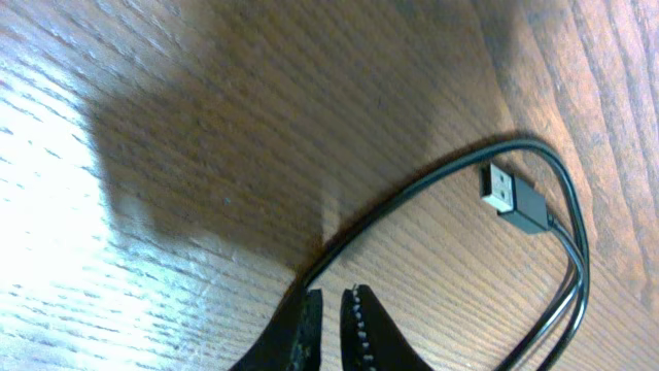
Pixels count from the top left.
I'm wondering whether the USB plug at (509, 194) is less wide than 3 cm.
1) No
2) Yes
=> 2) Yes
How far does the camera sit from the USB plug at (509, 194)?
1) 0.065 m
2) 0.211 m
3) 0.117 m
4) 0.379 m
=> 3) 0.117 m
